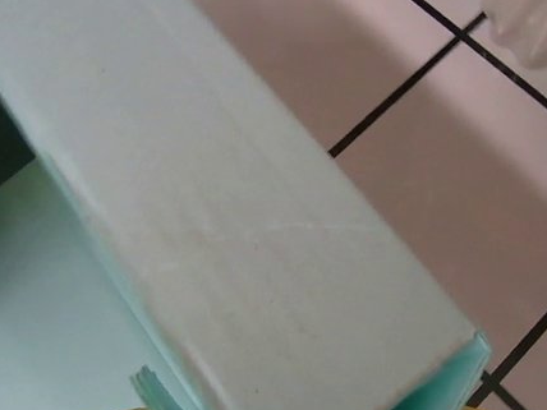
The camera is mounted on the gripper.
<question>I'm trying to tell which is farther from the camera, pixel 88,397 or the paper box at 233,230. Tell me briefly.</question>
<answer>Pixel 88,397 is further away.</answer>
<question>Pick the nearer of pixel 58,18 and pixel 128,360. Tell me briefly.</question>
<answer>Pixel 58,18, I think.</answer>
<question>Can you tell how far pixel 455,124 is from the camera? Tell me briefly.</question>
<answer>It's about 20.3 centimetres away.</answer>
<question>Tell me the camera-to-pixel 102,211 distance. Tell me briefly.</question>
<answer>Maybe 8.0 centimetres.</answer>
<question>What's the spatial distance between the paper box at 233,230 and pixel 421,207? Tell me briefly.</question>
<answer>13.0 centimetres or so.</answer>
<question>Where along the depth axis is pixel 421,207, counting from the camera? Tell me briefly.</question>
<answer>Approximately 19.1 centimetres.</answer>
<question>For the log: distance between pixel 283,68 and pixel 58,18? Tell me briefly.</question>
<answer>Best guess: 12.9 centimetres.</answer>
